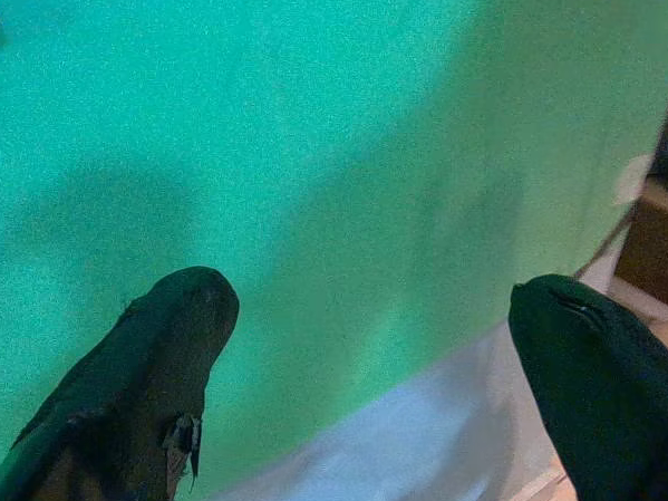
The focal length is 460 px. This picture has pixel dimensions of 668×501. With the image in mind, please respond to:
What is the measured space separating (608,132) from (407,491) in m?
0.402

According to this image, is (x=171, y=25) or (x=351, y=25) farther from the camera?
(x=351, y=25)

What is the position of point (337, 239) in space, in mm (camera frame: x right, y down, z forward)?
(2, -6, 252)

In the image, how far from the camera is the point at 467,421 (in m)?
0.479

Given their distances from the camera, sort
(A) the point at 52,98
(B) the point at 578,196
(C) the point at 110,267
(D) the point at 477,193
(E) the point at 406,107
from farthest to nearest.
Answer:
(B) the point at 578,196 > (D) the point at 477,193 > (E) the point at 406,107 > (C) the point at 110,267 > (A) the point at 52,98

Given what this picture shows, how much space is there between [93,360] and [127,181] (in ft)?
0.427

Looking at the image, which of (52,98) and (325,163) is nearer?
(52,98)

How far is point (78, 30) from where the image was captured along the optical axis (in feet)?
0.482

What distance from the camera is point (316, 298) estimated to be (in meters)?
0.265

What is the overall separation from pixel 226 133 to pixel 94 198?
0.058 m

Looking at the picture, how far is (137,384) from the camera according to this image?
61 mm

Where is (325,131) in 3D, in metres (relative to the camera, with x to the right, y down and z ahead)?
(-0.004, -0.057, 0.216)

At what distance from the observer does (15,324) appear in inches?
7.11

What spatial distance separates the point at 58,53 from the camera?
14.7 centimetres

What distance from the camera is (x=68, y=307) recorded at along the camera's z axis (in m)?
0.189

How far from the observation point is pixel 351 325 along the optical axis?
294 millimetres

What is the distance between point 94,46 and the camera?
151 millimetres

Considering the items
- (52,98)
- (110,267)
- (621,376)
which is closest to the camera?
(621,376)

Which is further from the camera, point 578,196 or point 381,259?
point 578,196

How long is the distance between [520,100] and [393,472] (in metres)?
0.357

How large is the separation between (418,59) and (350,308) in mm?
147

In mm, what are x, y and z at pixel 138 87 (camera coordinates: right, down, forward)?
(-71, -59, 165)
